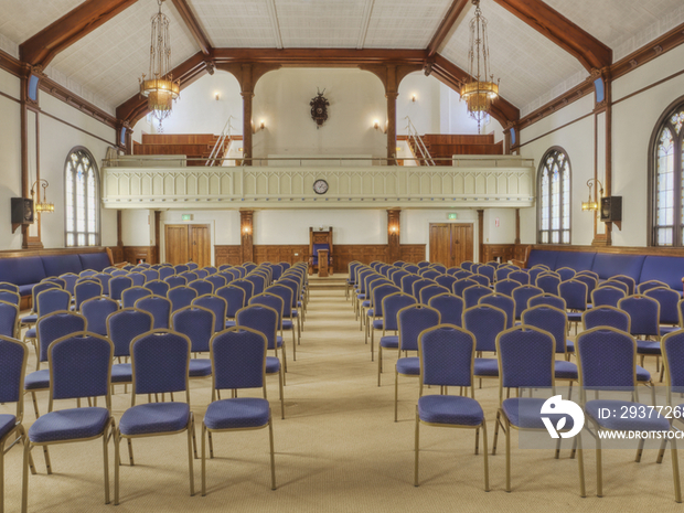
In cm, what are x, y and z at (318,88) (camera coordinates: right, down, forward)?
(-115, -821, 2271)

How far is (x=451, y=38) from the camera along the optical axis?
16.6 meters

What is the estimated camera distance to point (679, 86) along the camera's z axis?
10.6 m

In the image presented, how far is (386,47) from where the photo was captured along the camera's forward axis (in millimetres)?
18242

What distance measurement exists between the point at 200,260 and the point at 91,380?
58.8 feet

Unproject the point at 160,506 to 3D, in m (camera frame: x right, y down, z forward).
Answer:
(-1.24, 1.71, 3.18)

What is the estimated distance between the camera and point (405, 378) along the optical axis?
6.13m

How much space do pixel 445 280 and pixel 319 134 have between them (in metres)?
15.7

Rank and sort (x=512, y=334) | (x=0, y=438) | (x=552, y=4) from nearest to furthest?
(x=0, y=438) → (x=512, y=334) → (x=552, y=4)

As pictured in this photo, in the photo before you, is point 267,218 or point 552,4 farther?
point 267,218

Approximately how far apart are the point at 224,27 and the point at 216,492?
16566 millimetres

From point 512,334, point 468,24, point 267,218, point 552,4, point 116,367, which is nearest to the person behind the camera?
point 512,334

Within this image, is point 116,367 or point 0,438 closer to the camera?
point 0,438

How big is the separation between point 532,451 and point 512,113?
18.2m

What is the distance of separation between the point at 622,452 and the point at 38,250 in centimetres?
1473

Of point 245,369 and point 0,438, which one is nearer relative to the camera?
point 0,438

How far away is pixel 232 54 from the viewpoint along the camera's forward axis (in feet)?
59.3

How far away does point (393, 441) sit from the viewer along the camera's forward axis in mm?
4173

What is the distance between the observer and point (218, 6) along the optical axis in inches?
589

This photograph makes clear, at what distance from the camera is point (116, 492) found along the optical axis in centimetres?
319

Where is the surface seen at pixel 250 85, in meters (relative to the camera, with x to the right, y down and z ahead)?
(-3.60, -6.77, 18.38)

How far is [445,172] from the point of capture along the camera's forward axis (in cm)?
1725

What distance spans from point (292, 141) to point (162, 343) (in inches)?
783
